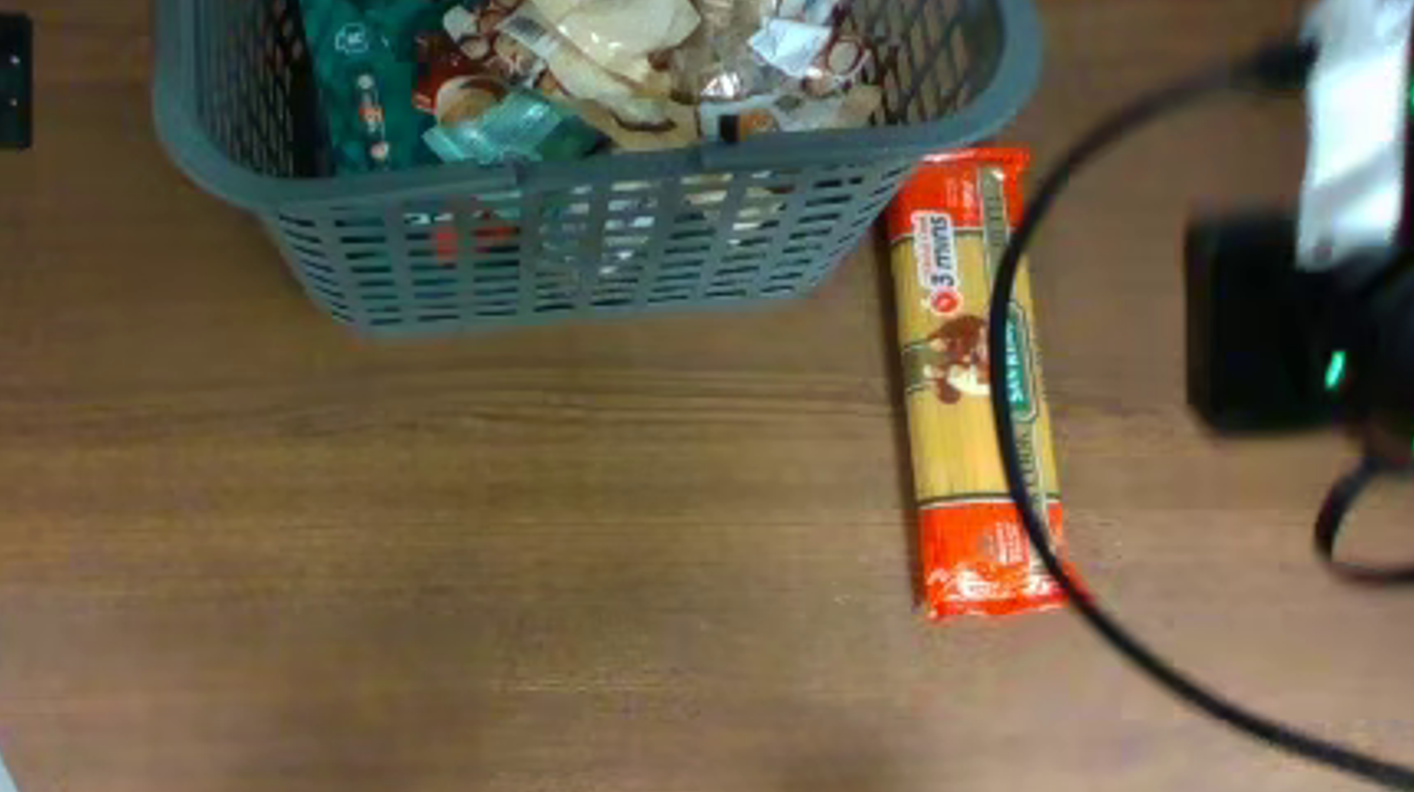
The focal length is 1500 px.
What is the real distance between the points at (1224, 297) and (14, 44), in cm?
55.1
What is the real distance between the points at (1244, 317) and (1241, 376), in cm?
1.9
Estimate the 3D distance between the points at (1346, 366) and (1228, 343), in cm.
5.1
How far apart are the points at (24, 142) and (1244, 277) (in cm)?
53.8
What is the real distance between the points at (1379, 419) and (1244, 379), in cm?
7.2
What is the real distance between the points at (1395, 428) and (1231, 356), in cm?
8.2
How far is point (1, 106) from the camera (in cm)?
72.5
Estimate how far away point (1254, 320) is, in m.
0.461
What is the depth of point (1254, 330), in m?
0.462
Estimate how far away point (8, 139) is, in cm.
72.5
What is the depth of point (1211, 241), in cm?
45.8
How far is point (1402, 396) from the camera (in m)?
0.382
